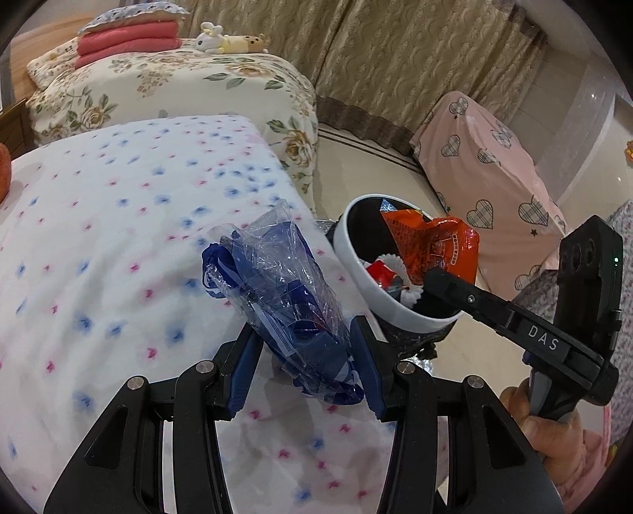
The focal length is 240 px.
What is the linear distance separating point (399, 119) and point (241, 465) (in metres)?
2.248

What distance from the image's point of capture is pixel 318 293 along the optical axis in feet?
0.332

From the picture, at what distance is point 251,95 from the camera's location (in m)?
0.659

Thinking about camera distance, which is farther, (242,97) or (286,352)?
(242,97)

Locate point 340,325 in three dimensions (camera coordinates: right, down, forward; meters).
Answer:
(0.016, 0.029, 0.107)

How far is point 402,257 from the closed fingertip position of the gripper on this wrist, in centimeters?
8.0

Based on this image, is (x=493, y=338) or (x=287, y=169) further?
(x=493, y=338)

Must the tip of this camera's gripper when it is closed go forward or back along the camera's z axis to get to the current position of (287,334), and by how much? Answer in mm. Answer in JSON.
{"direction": "back", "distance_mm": 37}

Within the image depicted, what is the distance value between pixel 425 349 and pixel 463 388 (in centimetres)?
28.5

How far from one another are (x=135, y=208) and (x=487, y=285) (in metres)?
1.600

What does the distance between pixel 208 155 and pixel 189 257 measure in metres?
0.144

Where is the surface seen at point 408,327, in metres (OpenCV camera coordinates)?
(0.107, 0.069, 0.229)

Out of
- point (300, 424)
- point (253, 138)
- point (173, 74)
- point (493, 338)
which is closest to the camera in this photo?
point (300, 424)

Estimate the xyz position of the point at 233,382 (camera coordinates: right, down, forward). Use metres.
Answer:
(-0.024, 0.041, 0.072)

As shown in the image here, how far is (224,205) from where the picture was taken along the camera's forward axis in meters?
0.204

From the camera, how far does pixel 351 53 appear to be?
130.6 cm

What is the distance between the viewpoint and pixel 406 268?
16.0 centimetres

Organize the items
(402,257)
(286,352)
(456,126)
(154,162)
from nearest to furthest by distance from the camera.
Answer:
(286,352)
(402,257)
(154,162)
(456,126)

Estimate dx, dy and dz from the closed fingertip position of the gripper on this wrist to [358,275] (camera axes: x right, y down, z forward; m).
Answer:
(0.053, -0.019, 0.106)

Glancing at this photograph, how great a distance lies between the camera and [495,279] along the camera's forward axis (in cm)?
110.9

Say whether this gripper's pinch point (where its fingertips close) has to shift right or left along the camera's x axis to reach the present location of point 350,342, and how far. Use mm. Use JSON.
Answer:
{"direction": "right", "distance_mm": 21}

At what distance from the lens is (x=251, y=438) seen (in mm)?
104

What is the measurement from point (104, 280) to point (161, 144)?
0.635 ft

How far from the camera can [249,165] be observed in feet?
0.821

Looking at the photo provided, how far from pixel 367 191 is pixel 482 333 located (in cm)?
99.7

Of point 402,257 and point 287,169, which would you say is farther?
point 287,169

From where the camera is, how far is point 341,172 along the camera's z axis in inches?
52.95
